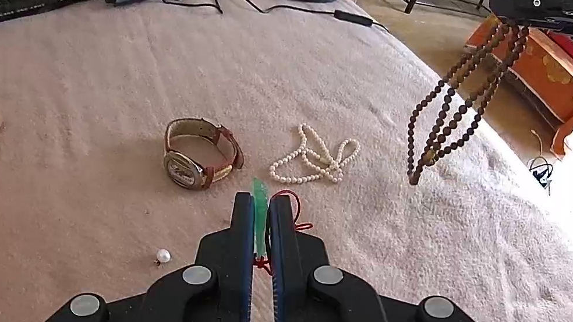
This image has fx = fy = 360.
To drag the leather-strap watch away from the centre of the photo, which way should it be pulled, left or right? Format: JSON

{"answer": "left"}

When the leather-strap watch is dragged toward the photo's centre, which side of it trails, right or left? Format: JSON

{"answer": "left"}

